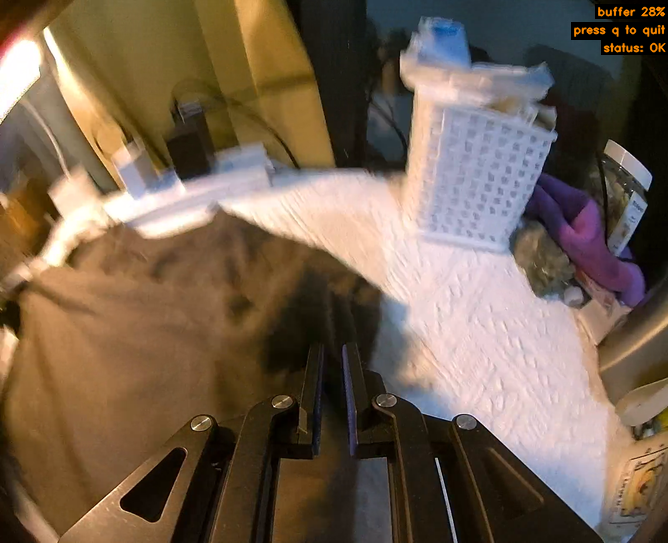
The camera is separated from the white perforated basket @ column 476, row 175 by 14 centimeters.
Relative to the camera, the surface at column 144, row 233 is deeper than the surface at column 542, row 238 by 7 centimeters.
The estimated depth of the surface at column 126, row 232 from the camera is 21 centimeters.
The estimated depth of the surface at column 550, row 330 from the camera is 14 centimeters.
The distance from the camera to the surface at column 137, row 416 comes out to 11 centimeters.
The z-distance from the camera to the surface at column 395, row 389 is 13 centimeters.
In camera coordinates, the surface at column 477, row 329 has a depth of 15 centimeters.
